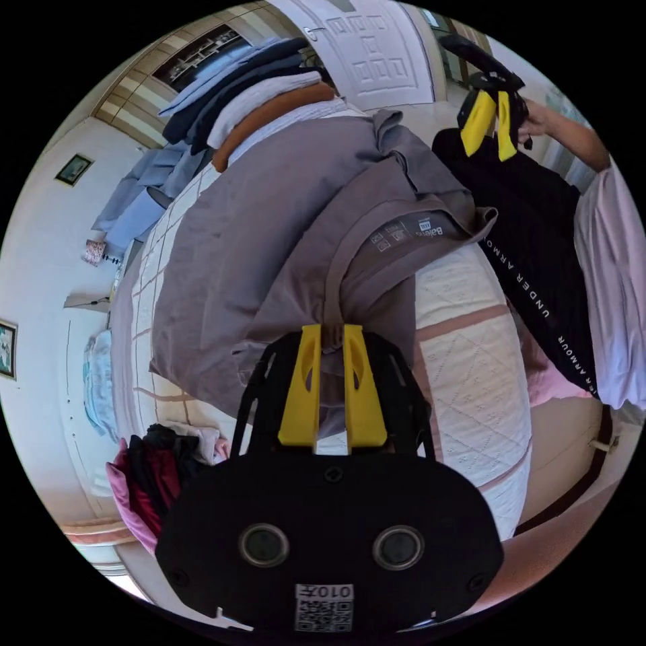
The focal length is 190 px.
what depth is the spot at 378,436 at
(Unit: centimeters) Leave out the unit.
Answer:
6.2
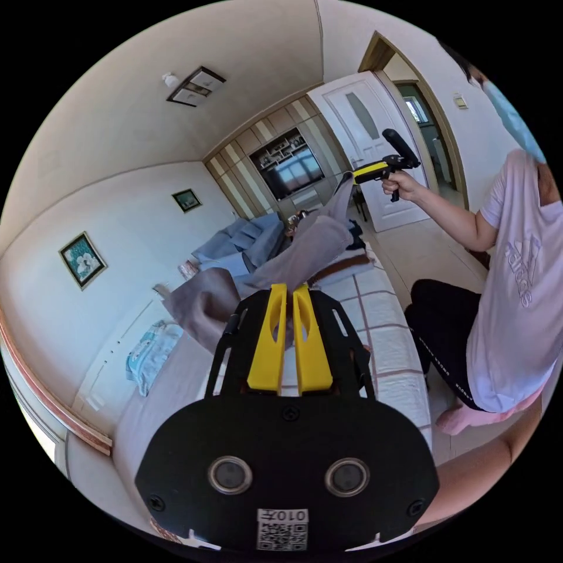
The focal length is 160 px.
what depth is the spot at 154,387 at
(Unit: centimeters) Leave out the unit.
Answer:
104.3
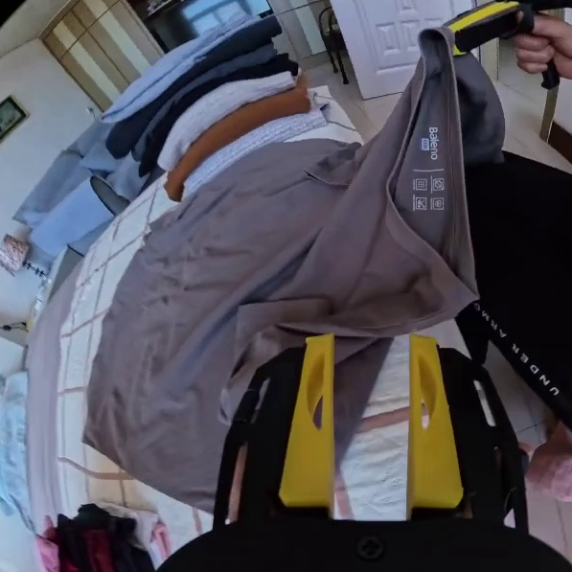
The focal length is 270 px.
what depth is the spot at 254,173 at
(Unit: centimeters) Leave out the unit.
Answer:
50.0
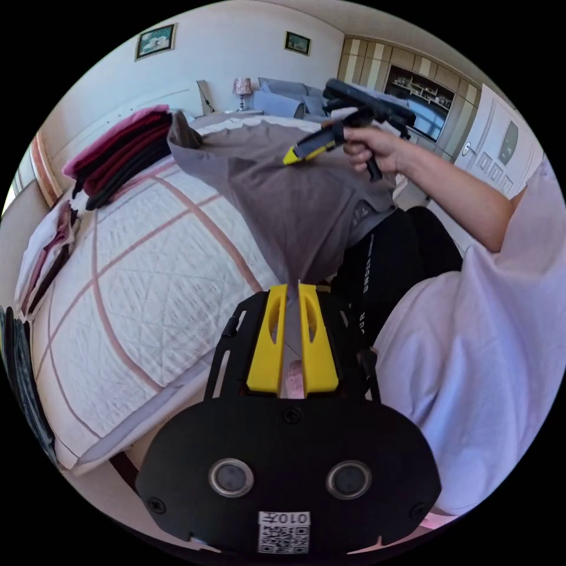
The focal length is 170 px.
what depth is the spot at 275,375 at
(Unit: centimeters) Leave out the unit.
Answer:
6.6
